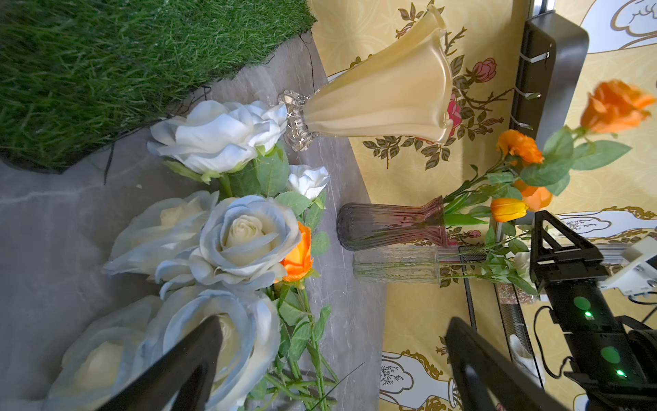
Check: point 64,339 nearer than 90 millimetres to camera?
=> No
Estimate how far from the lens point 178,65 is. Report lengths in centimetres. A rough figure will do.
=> Approximately 19 centimetres
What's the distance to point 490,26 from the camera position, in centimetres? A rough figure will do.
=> Approximately 44 centimetres
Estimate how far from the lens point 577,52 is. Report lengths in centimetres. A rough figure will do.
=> Approximately 31 centimetres
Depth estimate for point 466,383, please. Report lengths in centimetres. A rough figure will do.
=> Approximately 8 centimetres
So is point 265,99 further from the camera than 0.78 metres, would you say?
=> No
